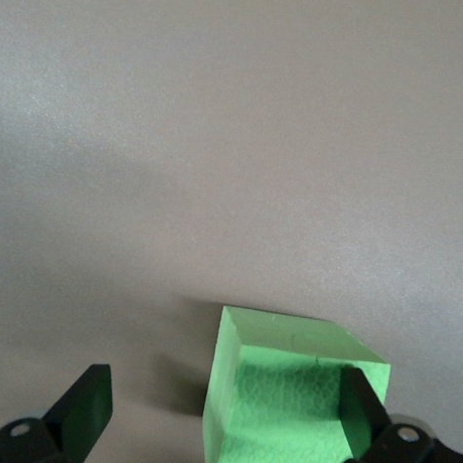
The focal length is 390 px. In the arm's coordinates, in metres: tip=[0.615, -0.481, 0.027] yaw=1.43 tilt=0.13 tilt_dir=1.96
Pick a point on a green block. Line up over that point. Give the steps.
Green block: pixel (271, 415)
Where the gripper would land: (226, 388)
Offset right in the image: about 0.015 m
Offset up in the image: about -0.001 m
Image right, in the arm's axes = (cos(yaw), sin(yaw)) = (cos(1.43), sin(1.43)) = (0.140, 0.990)
Image up, in the arm's axes = (-sin(yaw), cos(yaw)) = (-0.990, 0.140)
Move = offset right * image right + offset up * image up = 0.015 * (0.140, 0.990) + (-0.001) * (-0.990, 0.140) = (0.003, 0.015) m
Goal = tip + move = (0.615, -0.481) + (0.003, 0.015) = (0.618, -0.466) m
Distance to move = sqrt(0.003^2 + 0.015^2) = 0.015 m
Lined up already (within 0.02 m)? 0.015 < 0.02, so yes
